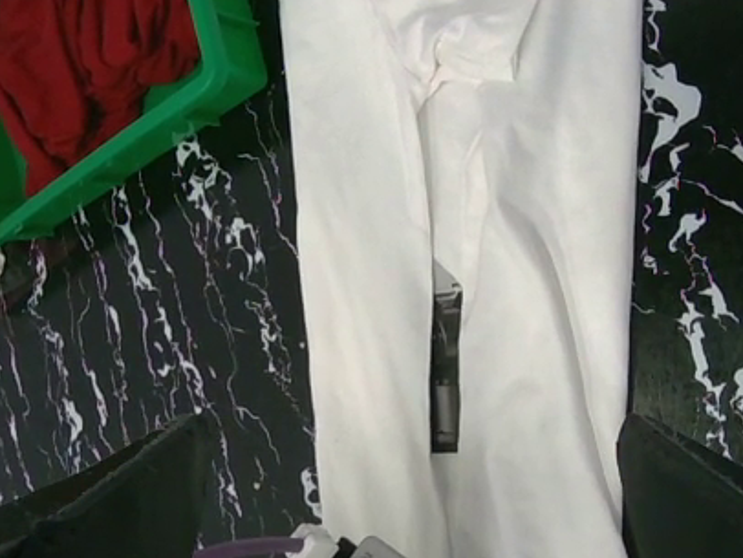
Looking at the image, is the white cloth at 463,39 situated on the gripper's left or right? Right for the white cloth at 463,39.
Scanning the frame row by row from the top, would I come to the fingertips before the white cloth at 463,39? No.
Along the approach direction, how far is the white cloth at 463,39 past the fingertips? 0.302 meters in the pointing direction.
